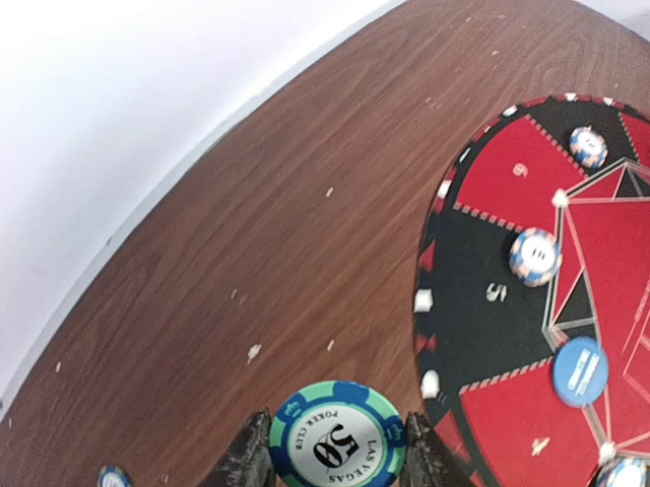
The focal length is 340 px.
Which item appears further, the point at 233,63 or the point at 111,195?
the point at 233,63

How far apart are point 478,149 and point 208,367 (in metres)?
0.285

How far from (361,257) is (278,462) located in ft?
0.627

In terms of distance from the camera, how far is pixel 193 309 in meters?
0.252

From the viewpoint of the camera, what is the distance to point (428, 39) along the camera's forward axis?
1.162ft

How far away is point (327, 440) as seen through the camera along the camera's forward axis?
0.084 meters

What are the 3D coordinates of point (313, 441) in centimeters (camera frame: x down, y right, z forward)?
(5.2, -0.6, 8.5)

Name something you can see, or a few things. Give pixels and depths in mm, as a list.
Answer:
- mat (467, 325): 219 mm
- bench (255, 255): 263 mm
- teal chip (337, 439): 84 mm

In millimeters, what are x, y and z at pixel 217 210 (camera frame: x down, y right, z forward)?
(-38, -101, 286)

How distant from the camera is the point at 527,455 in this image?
176mm

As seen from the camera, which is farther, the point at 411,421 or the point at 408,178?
the point at 408,178

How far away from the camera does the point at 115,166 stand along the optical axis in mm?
269

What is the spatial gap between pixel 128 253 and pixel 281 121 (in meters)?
0.197

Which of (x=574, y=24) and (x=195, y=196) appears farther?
(x=574, y=24)

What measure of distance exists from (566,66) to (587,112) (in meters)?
0.089

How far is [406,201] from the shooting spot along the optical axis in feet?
0.869

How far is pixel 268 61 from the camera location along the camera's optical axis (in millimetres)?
338

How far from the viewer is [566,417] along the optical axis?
0.594ft
